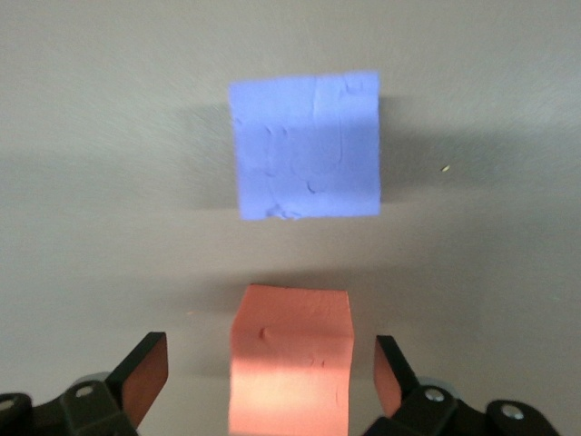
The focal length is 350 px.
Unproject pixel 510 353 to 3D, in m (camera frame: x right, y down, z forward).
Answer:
(0.142, 0.086, 0.229)

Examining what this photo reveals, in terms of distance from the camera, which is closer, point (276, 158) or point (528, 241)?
point (276, 158)

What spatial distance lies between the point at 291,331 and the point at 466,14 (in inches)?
7.44

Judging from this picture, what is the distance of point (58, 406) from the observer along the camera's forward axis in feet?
0.34

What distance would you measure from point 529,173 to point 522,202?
0.02 m

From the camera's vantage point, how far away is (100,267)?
0.750 feet

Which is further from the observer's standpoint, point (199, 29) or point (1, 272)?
point (1, 272)

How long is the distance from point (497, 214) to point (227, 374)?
203mm

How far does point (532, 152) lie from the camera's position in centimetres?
20.0

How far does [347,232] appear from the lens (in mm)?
216

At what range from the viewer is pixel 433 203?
0.686 feet

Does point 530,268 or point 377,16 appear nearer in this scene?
point 377,16

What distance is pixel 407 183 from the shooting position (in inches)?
8.16

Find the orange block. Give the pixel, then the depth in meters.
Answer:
[290,364], 0.172 meters

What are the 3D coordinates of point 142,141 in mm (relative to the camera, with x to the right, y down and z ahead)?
(-90, -48, 209)

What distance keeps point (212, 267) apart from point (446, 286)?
0.15m

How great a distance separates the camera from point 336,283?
22.4 centimetres

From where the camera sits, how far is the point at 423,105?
0.20 m

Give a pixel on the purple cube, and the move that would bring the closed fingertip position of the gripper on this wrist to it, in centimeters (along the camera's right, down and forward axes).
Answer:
(308, 146), offset (1.7, -9.4, -1.5)
